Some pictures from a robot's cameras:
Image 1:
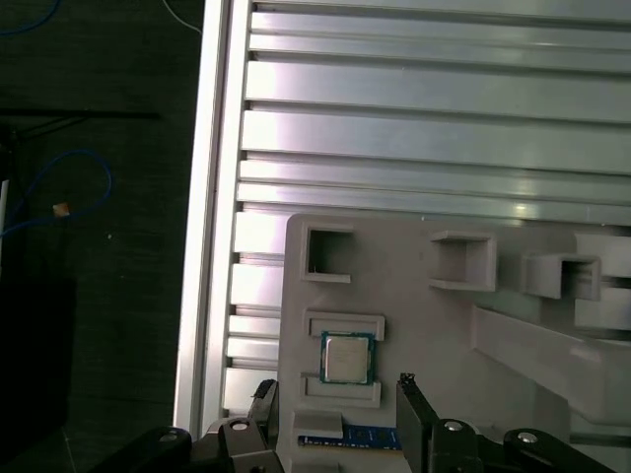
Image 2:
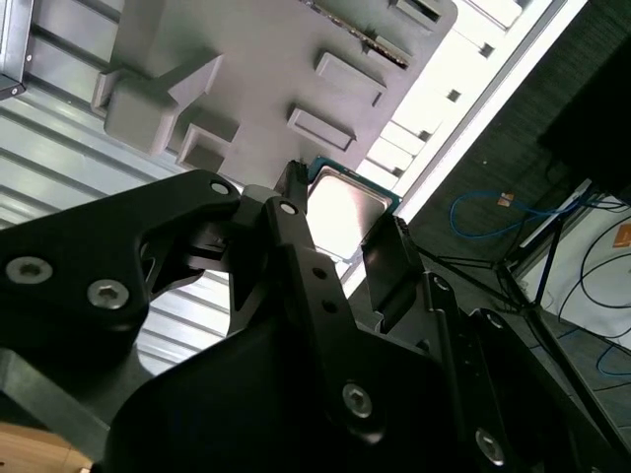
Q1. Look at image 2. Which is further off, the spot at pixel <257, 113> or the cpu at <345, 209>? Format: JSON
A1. {"value": "spot at pixel <257, 113>"}

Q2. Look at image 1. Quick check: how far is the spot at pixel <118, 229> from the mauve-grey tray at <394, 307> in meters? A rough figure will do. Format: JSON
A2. {"value_m": 1.09}

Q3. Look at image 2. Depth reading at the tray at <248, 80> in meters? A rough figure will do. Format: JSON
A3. {"value_m": 0.31}

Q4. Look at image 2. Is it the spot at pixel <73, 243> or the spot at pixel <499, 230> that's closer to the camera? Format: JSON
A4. {"value": "spot at pixel <73, 243>"}

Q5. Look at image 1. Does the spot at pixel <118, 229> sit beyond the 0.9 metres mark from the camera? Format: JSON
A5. {"value": true}

